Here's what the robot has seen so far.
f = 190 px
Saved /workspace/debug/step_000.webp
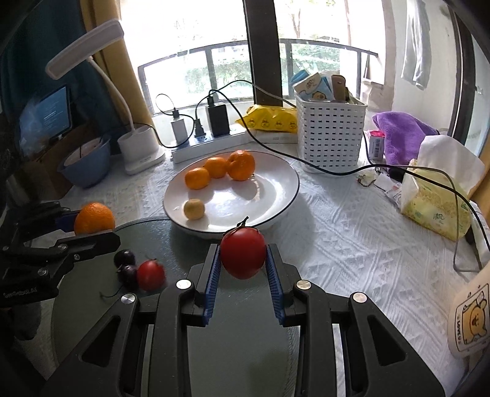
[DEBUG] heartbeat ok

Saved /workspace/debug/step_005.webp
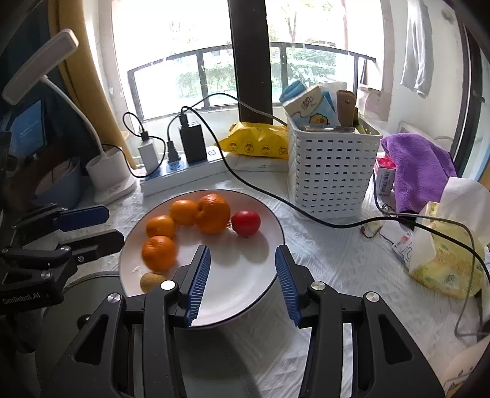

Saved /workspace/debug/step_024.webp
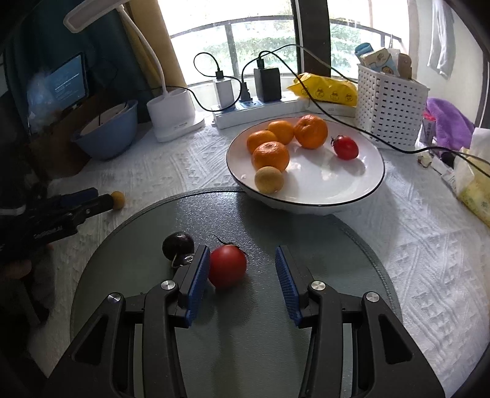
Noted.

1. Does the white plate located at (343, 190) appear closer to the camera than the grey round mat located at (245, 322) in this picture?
nope
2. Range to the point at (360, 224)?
5.9 in
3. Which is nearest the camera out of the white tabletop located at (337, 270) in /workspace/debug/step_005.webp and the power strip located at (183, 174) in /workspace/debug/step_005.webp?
the white tabletop
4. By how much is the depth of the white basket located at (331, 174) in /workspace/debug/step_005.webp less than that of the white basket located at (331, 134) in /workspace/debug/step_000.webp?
2.1 in
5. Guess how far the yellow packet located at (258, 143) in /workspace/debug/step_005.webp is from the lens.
11.6 in
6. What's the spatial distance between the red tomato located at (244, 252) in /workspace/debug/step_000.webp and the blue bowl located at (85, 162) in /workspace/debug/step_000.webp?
15.6 in
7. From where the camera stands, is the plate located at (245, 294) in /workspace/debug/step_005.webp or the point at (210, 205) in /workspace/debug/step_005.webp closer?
the plate located at (245, 294) in /workspace/debug/step_005.webp
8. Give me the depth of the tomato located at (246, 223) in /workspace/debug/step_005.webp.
7.5 in
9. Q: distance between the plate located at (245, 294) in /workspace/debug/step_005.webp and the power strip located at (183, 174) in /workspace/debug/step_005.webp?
9.0 in
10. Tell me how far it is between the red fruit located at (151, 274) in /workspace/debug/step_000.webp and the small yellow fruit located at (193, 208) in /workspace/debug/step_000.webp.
3.5 in
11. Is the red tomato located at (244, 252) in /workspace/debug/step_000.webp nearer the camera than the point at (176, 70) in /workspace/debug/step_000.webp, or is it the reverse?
the red tomato located at (244, 252) in /workspace/debug/step_000.webp
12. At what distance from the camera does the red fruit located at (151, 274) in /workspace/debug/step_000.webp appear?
6.0 in
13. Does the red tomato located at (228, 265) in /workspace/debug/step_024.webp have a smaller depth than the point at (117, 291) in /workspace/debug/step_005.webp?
yep
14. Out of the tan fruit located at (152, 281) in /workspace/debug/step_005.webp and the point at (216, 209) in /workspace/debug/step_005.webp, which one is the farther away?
the point at (216, 209) in /workspace/debug/step_005.webp
